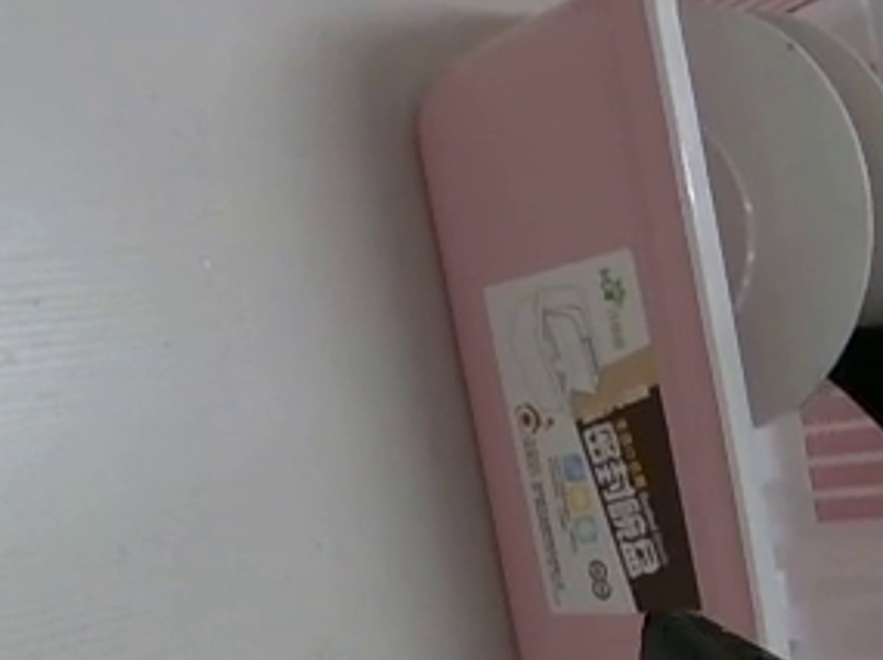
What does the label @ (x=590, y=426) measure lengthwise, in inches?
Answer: Best guess, 5.8 in.
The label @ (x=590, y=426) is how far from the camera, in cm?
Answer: Its depth is about 51.1 cm.
